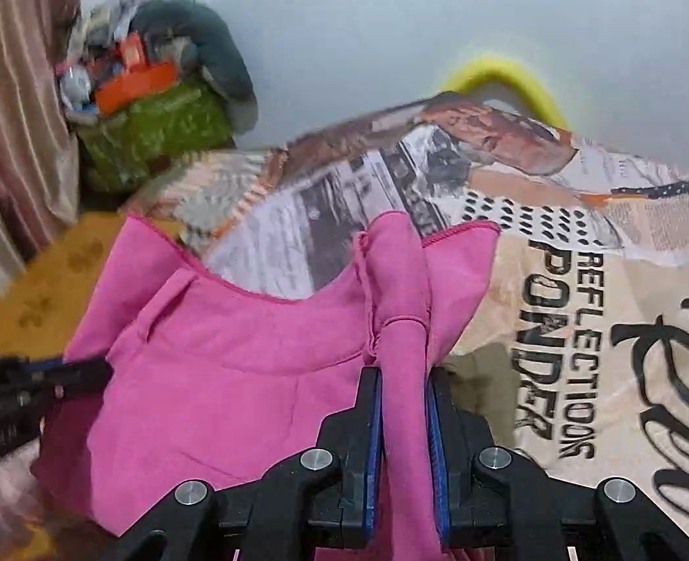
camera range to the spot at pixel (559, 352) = 26.7 centimetres.
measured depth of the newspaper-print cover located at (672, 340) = 23.3 centimetres.
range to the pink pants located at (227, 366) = 18.8 centimetres.
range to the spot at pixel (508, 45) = 96.5 centimetres.
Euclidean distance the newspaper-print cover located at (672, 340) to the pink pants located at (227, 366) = 31.0 centimetres.
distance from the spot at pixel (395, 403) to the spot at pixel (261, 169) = 76.6 centimetres.
